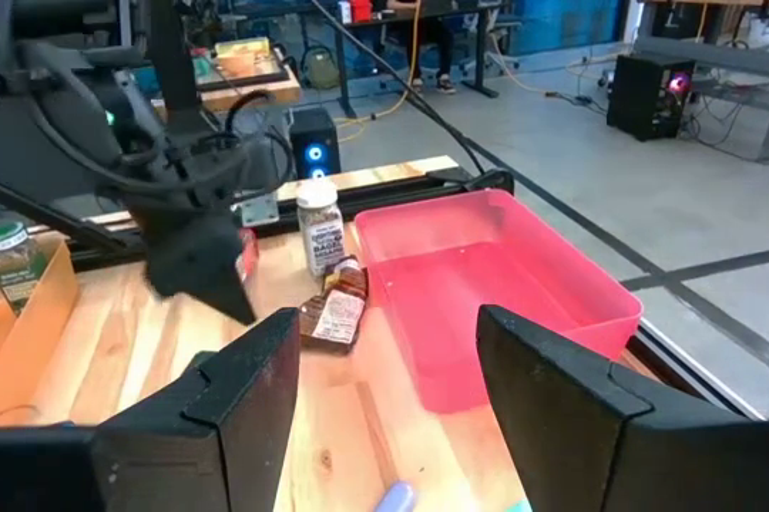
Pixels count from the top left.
1. How far ahead of the fingertips is the white bottle at (318, 225), measured along the gripper's pointing direction?
A: 402 millimetres
B: 229 millimetres
A
2. Relative to the gripper, how far over to the left or right is the white bottle at (318, 225)?
A: left 54 millimetres
B: right 54 millimetres
A
